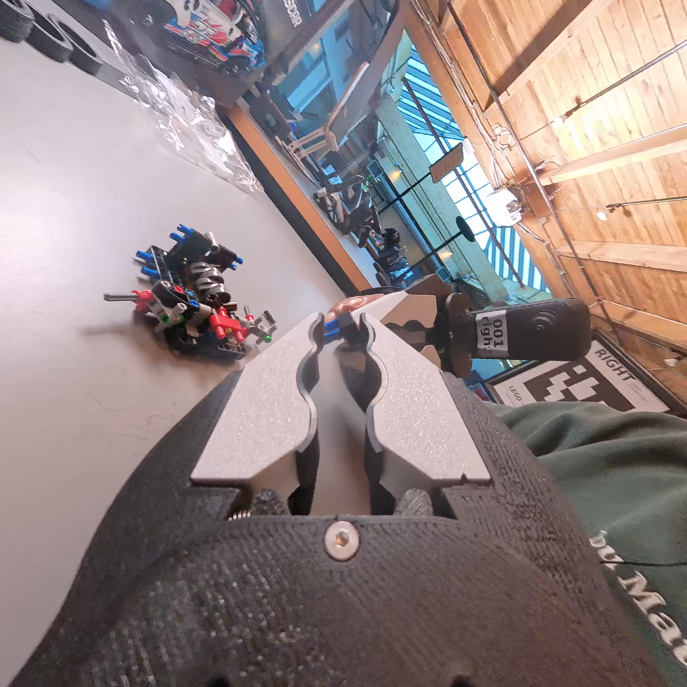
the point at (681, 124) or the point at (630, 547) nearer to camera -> The point at (630, 547)
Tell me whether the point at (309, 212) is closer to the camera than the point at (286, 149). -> Yes
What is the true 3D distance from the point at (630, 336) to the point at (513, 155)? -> About 347.5 centimetres
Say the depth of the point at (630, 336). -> About 469.0 centimetres
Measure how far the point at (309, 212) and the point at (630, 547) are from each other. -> About 69.1 centimetres
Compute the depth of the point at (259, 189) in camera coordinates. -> About 55.3 centimetres
